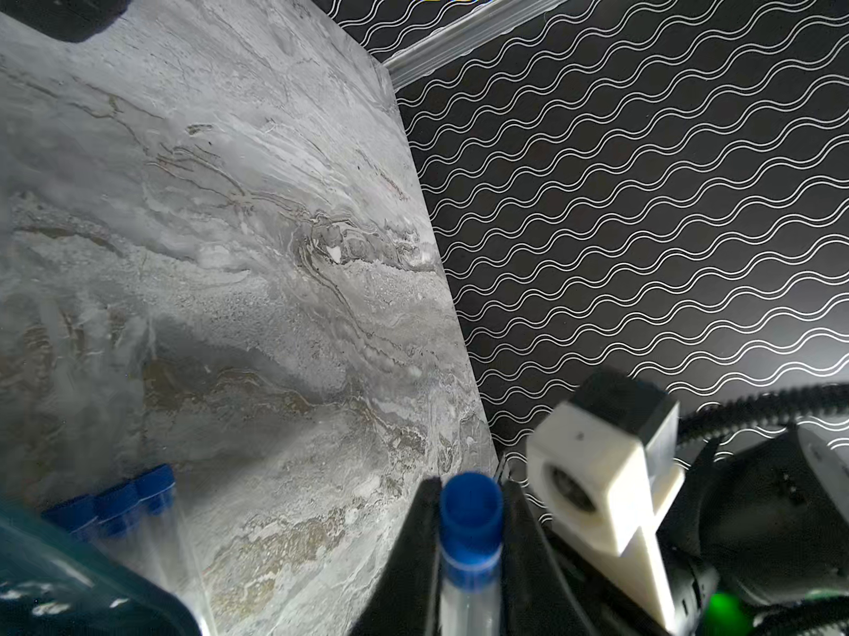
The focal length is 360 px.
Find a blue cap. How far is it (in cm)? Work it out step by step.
Location: (469, 495)
Opposite edges: (440, 530), (502, 530)
Apparent size = 502 − 440 = 62 px
Actual size ≈ 1.3 cm
Depth = focal length × actual size / apparent size = 360 × 1.3 / 62 = 7.5 cm
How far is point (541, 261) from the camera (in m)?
0.65
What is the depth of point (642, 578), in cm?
12.9
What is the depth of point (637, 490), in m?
0.11
